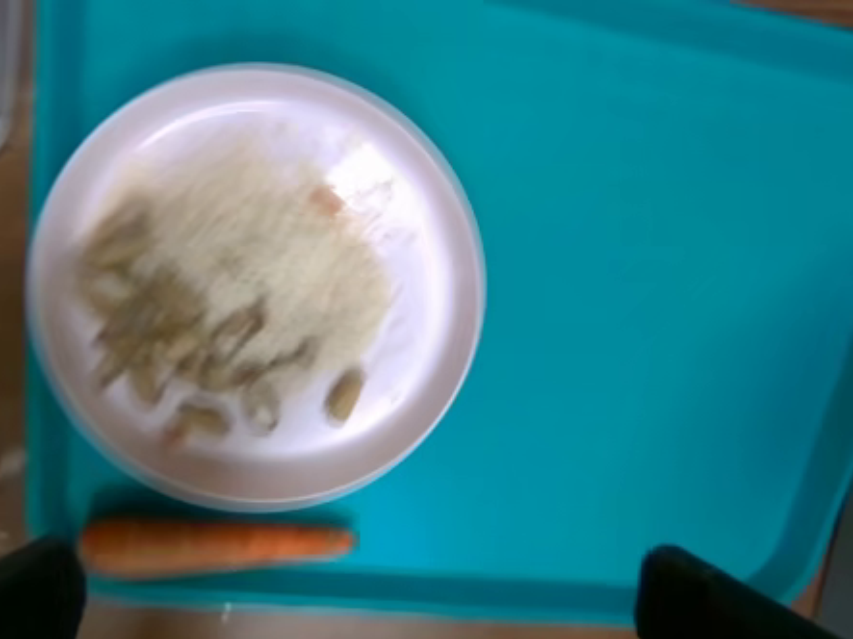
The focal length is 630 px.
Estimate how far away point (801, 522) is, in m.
0.34
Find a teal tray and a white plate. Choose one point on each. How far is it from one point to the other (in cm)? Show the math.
Teal tray: at (709, 151), depth ≈ 28.9 cm
White plate: at (289, 470), depth ≈ 29.5 cm
Difference across the image ≈ 24.6 cm
Depth difference = 29.5 - 28.9 = 0.6 cm
Total distance = sqrt(difference across the image^2 + depth difference^2) = sqrt(24.6^2 + 0.6^2) = 24.6 cm
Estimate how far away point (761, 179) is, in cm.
29.6
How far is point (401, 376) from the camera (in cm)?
29.3
